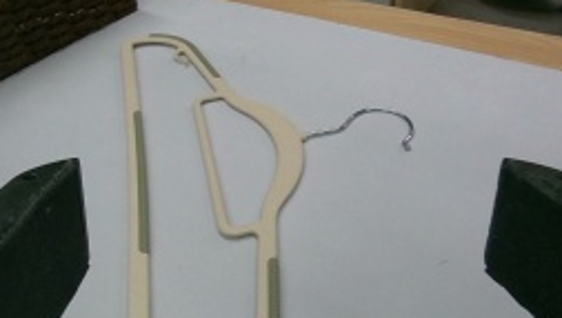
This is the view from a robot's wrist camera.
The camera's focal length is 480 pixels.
Give me the depth of the point at (134, 114). Use cm. Leave out the unit.
Answer: 38.8
I'm checking: the point at (454, 250) further than 10 centimetres from the camera? Return a boolean.
Answer: True
is the point at (165, 201) further away than 40 centimetres from cam
Return a boolean.
Answer: False
